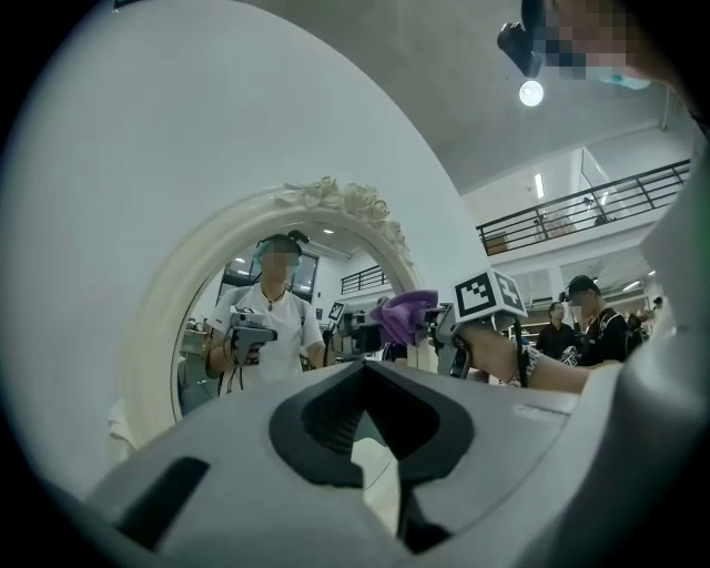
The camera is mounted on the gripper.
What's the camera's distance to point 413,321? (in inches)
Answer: 12.9 inches
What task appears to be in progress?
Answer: Wiping a mirror with a cloth.
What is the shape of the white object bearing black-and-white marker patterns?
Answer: It is shaped like a cube.
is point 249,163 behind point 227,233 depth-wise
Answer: yes
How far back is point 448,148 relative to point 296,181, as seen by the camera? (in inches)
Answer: 122.1 inches
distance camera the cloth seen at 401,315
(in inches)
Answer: 13.0 inches
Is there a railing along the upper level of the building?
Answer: Yes, a dark railing runs along the upper level.
